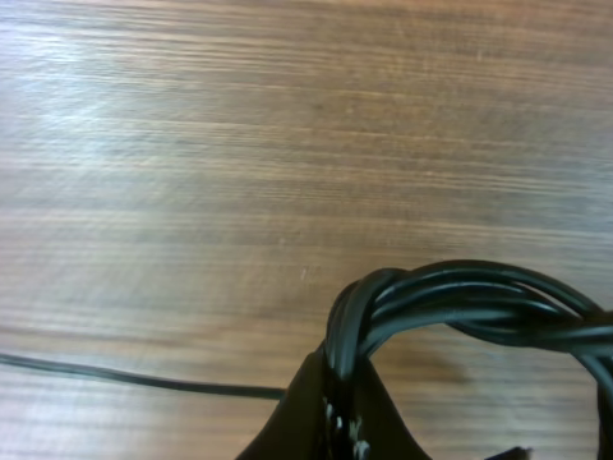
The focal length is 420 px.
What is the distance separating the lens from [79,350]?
174 mm

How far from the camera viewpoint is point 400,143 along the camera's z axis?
0.518 feet

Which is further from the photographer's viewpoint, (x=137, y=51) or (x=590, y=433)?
(x=590, y=433)

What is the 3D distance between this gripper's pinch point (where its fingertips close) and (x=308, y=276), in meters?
0.07

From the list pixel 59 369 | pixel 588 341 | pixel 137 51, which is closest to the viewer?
pixel 588 341

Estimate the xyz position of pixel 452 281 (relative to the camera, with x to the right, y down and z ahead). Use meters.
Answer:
(0.040, 0.014, 0.109)

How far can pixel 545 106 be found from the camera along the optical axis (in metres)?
0.15

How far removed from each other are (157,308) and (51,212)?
0.05m

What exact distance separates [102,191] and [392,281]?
0.385 feet

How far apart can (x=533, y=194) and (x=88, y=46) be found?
177mm

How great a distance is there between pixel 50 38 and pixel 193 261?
3.70 inches

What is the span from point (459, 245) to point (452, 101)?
0.187ft

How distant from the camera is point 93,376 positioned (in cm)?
17.6

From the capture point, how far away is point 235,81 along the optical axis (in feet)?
0.51

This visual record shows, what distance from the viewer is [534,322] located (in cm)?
10.5

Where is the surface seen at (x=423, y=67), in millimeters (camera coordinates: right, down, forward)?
(44, -62, 153)

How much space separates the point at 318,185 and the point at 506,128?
77mm

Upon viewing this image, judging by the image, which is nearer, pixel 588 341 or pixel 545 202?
pixel 588 341

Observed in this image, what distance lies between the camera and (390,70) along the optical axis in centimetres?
15.4

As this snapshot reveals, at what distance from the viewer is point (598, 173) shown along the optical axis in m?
0.16

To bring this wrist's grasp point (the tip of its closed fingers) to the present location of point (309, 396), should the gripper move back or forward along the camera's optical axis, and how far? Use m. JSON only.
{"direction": "back", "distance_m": 0.023}

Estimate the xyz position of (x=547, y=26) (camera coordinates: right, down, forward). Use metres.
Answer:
(0.092, -0.078, 0.150)

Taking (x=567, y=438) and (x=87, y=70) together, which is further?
(x=567, y=438)

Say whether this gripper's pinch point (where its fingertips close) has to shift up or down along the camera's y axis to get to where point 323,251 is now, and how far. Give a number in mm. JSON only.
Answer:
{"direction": "up", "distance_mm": 26}

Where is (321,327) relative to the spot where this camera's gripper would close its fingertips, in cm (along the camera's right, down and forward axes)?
(-0.1, 0.6, 7.5)

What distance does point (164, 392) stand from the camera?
0.579 ft

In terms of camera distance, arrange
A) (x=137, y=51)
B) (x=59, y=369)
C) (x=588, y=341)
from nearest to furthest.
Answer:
(x=588, y=341) < (x=137, y=51) < (x=59, y=369)
